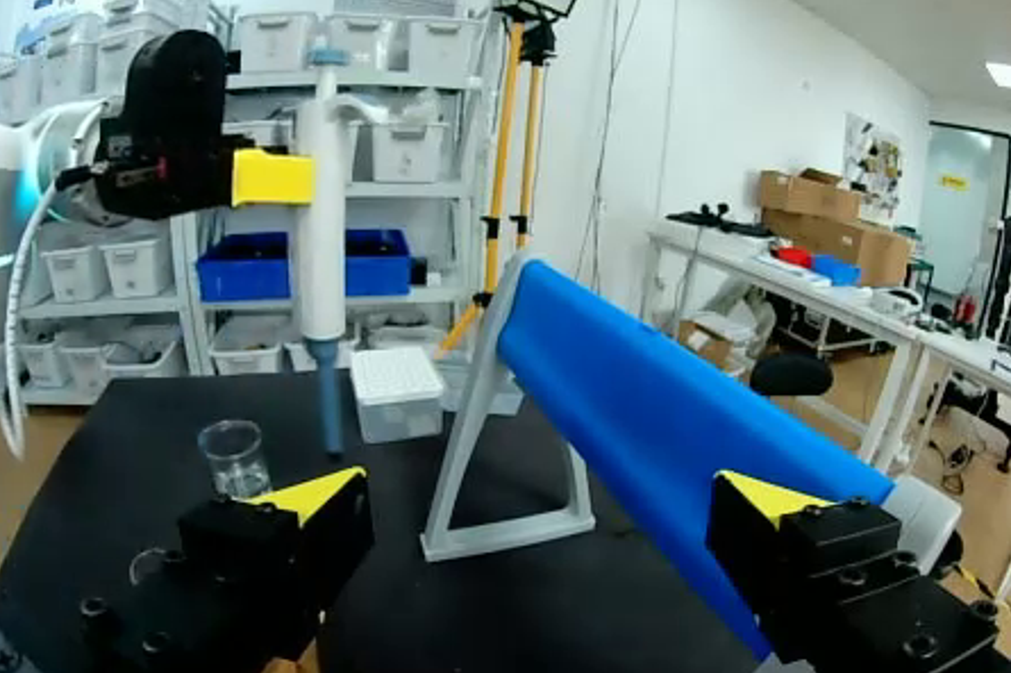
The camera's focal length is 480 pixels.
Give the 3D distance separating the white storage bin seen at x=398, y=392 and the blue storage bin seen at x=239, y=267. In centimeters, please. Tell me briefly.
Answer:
~136.2 cm
